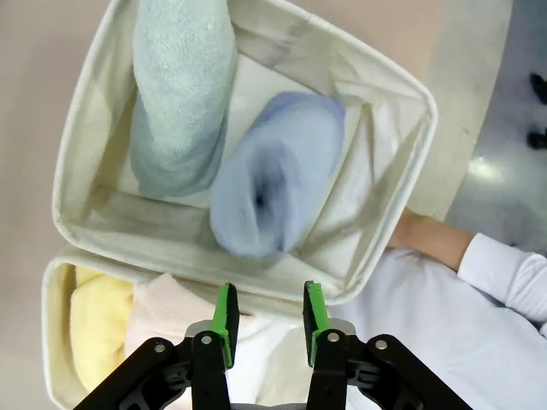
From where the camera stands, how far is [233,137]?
12.78 inches

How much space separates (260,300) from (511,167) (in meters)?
2.016

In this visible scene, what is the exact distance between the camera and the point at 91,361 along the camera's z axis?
10.63 inches

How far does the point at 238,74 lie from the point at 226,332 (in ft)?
0.906

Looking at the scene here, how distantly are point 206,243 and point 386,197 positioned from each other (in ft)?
0.596

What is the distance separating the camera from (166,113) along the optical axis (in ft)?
0.677

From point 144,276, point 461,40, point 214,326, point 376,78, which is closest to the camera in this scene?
point 214,326

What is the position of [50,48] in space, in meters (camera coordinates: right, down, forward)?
(-0.256, -0.189, 0.252)

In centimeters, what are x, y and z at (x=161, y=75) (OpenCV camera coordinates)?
(-7.1, -8.7, 17.4)

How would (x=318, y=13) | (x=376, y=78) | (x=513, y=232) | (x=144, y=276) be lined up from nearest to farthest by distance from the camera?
1. (x=144, y=276)
2. (x=376, y=78)
3. (x=318, y=13)
4. (x=513, y=232)

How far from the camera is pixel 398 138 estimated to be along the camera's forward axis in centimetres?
29.6

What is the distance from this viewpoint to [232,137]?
1.065 ft

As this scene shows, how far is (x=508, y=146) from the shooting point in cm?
148.6

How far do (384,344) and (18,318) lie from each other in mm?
505

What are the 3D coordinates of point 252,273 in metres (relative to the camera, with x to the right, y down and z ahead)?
(-0.019, 0.053, 0.267)

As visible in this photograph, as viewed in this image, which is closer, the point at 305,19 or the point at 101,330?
the point at 305,19

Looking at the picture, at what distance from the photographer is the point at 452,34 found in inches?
47.22

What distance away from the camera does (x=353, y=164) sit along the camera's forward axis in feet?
1.153

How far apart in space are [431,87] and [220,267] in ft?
4.726

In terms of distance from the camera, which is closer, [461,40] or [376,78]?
[376,78]

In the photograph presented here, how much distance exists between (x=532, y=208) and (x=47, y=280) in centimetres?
256.3

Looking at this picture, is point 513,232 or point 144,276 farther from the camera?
point 513,232

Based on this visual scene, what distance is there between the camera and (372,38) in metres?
0.325
